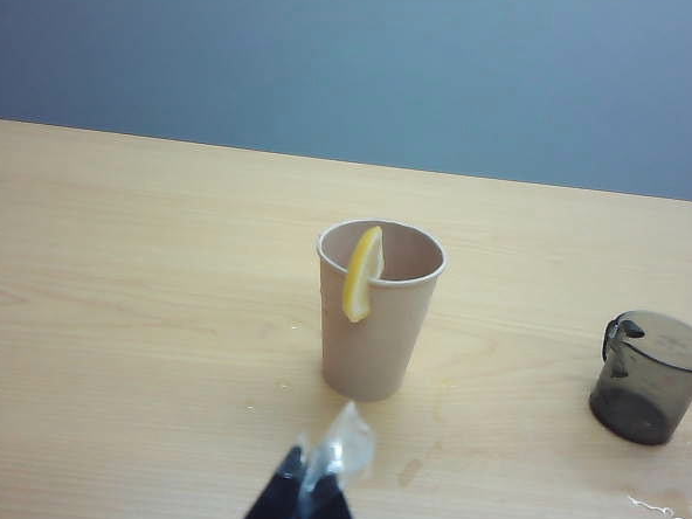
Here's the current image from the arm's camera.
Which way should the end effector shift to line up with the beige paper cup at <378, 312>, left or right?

right

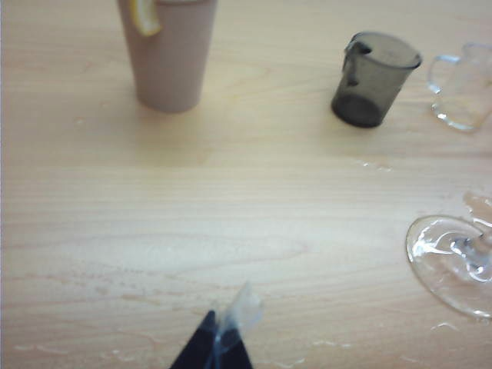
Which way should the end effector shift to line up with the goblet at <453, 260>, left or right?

right

